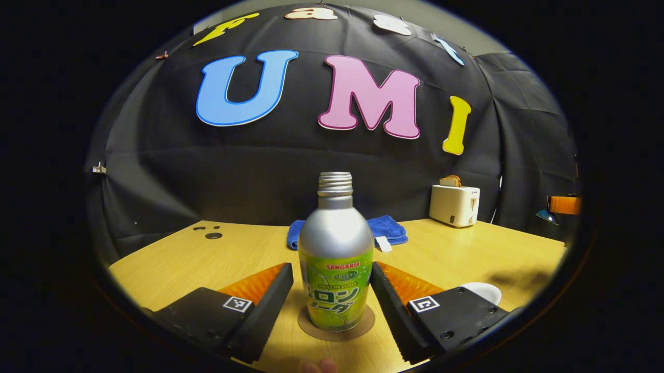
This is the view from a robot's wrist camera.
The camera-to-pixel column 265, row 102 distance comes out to 317 mm.
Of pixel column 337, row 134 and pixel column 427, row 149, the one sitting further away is pixel column 427, row 149.
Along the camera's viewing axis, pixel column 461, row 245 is 293 mm out.
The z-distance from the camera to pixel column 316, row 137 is 381 mm.
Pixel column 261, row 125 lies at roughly 338 mm from the camera.
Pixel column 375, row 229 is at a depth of 388 mm.
